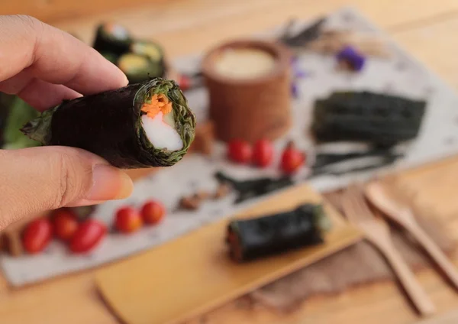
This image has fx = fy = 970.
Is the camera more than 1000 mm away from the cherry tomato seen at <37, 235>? No
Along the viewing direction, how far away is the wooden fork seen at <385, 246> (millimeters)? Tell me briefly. Roughly 712 mm.
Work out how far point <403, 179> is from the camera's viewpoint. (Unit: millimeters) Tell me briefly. The depth is 778 mm.
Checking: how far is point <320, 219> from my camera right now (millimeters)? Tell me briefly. Depth: 694 mm.
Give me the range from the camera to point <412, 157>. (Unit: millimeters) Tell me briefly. It's roughly 800 mm from the lens.
